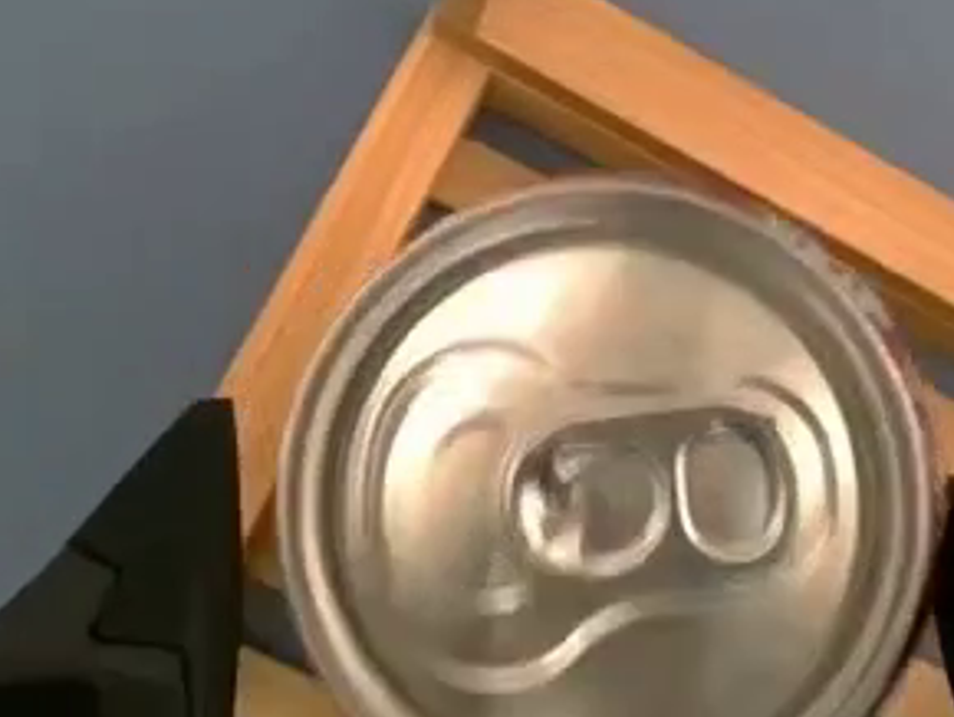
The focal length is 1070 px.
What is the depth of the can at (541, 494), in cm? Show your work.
Physical size: about 5.3 cm
Opposite edges: (290, 419), (917, 607)
Apparent size = sqrt((917 - 290)^2 + (607 - 419)^2) = 655 px
Distance = focal length * physical size / apparent size = 1070 * 5.3 / 655 = 8.7 cm
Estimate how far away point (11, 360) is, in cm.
19.4
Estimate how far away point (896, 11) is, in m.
0.242
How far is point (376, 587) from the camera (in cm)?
8.5
